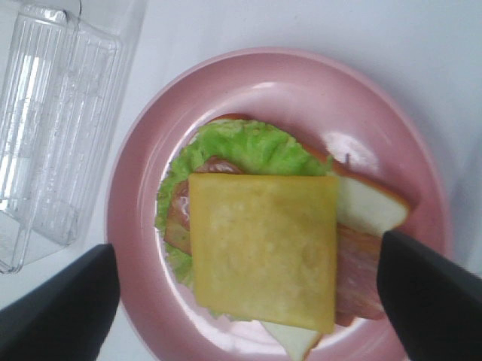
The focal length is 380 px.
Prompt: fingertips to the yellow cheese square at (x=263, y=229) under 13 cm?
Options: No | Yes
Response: Yes

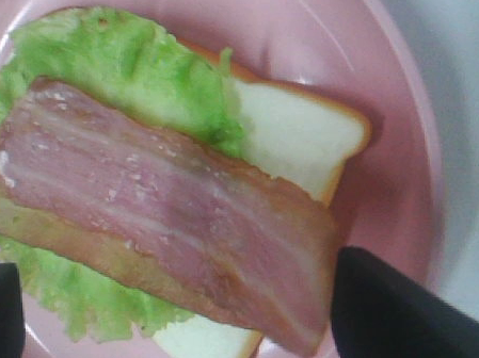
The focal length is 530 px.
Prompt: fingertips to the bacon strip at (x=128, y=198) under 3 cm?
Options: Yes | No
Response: No

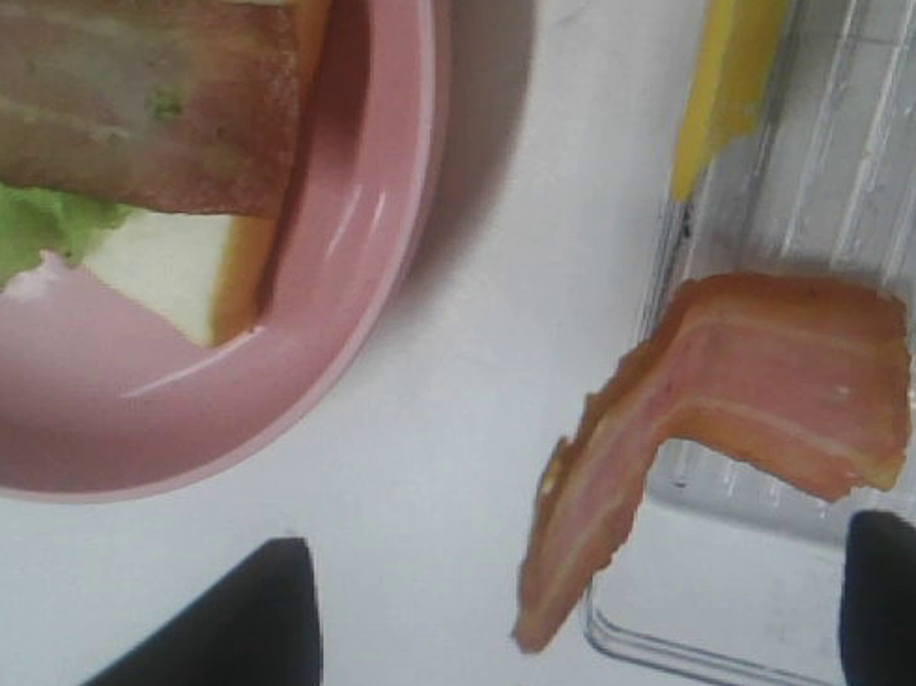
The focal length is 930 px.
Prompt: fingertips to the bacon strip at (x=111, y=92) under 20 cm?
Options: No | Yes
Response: Yes

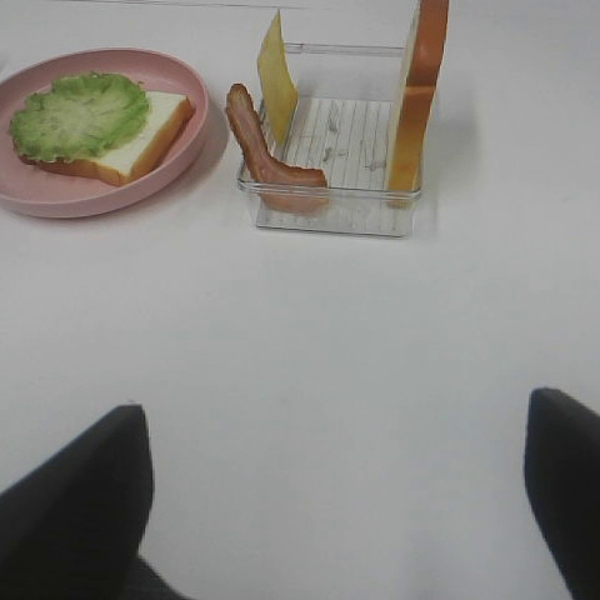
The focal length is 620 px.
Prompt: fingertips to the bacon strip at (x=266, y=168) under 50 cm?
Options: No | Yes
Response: Yes

